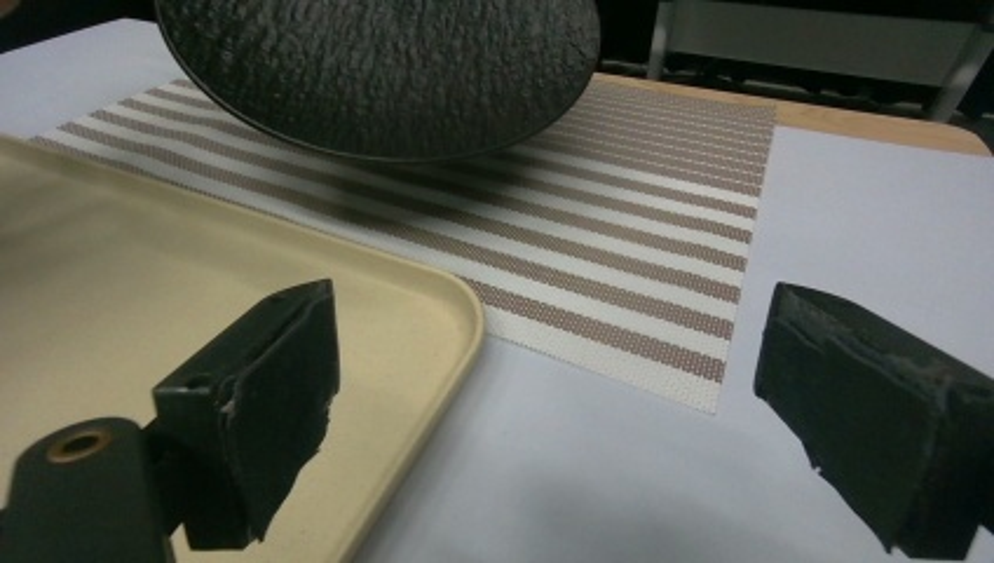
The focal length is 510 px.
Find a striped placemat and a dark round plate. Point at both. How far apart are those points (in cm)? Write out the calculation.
Striped placemat: at (589, 226), depth: about 25.8 cm
Dark round plate: at (409, 80), depth: about 26.5 cm
Offset in the image plane: about 12.0 cm
Depth offset = 26.5 - 25.8 = 0.7 cm
Total distance = sqrt(offset in the image plane^2 + depth offset^2) = sqrt(12.0^2 + 0.7^2) = 12.0 cm
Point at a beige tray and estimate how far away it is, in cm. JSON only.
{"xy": [139, 263], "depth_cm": 23.7}
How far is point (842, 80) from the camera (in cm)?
150.3
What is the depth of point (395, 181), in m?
0.292
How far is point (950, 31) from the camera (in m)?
1.255
